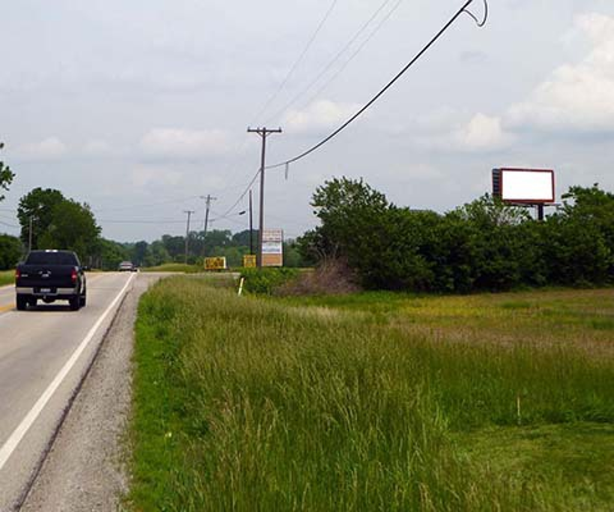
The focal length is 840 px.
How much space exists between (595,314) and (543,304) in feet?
23.6

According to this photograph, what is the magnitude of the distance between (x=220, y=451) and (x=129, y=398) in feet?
18.7

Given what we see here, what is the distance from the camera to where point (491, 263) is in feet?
164

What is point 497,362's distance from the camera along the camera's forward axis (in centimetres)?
1242

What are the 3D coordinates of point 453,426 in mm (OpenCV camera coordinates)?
(1685, 1957, 9695)

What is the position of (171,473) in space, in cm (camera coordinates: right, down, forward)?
(-121, 194, 754)

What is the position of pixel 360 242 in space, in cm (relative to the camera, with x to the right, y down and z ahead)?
(304, -78, 4784)

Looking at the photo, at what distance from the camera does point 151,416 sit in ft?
34.6

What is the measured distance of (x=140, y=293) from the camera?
45375 millimetres

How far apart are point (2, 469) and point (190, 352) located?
5.26 metres

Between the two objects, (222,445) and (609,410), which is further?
(609,410)

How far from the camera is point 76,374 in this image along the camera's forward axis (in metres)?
14.6

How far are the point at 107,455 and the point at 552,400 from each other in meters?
5.52

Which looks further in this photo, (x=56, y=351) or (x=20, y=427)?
(x=56, y=351)

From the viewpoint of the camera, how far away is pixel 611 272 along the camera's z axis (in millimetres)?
58875

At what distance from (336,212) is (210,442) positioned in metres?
50.5

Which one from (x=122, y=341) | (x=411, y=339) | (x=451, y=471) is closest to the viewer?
(x=451, y=471)

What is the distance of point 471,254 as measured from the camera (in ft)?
160

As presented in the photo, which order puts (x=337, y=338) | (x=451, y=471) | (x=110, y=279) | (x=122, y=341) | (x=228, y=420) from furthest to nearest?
1. (x=110, y=279)
2. (x=122, y=341)
3. (x=337, y=338)
4. (x=228, y=420)
5. (x=451, y=471)

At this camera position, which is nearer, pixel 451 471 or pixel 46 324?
pixel 451 471

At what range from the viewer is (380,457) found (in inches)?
277

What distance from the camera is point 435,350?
1381cm

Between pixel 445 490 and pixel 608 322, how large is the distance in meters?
23.0
